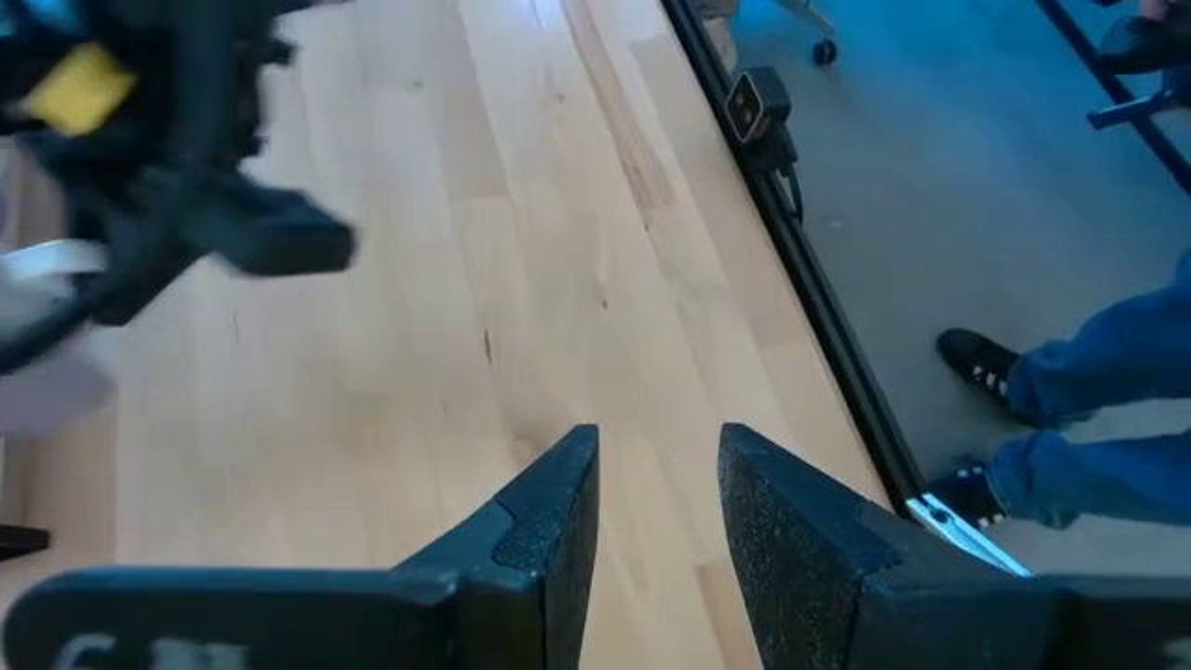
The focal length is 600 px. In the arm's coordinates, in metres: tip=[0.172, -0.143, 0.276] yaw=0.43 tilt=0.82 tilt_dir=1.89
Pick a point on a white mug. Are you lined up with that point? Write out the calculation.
White mug: at (56, 389)
Where the gripper would land, going straight down: (567, 583)
Error right in the image ≈ -0.231 m
Error up in the image ≈ 0.066 m
Image right, in the arm's axes = (cos(yaw), sin(yaw)) = (cos(0.43), sin(0.43)) = (0.909, 0.417)
Image up, in the arm's axes = (-sin(yaw), cos(yaw)) = (-0.417, 0.909)
Move = error right × image right + error up × image up = -0.231 × (0.909, 0.417) + 0.066 × (-0.417, 0.909) = (-0.238, -0.036) m
Goal = tip + move = (0.172, -0.143) + (-0.238, -0.036) = (-0.066, -0.179) m
Length of the move = √((-0.238)² + (-0.036)²) = 0.241 m
Lined up (within 0.02 m)? 0.241 ≥ 0.02, so no
